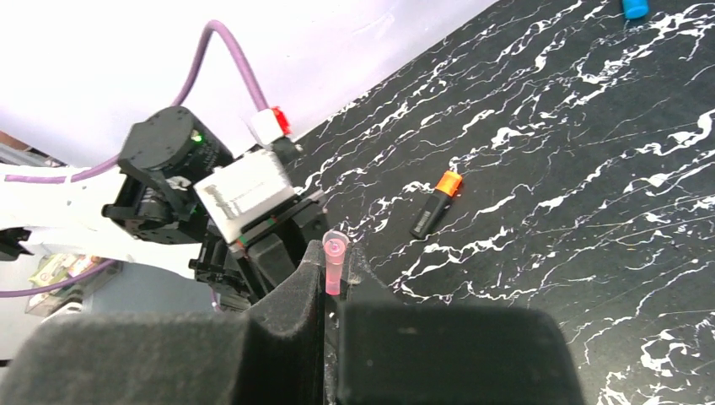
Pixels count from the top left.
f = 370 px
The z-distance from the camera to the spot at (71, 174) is 36cm.
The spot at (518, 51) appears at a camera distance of 58cm.
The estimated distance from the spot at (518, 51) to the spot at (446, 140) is 19cm.
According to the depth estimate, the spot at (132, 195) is 34cm from the camera.
